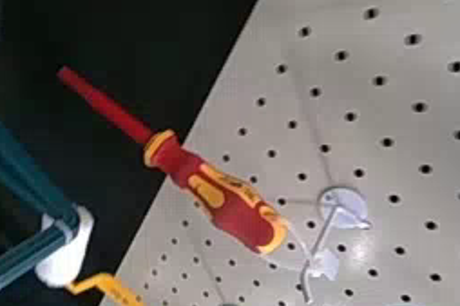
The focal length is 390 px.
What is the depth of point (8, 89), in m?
0.462
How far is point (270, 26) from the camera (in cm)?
27.1
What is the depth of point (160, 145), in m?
0.245
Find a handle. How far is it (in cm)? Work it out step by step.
Pixel: (241, 214)
Edge pixels: (155, 136), (279, 245)
Size in pixels = √((279 - 155)² + (245 - 136)²) = 165 px
Actual size ≈ 9.9 cm
Depth = focal length · actual size / size in pixels = 390 · 9.9 / 165 = 23.4 cm
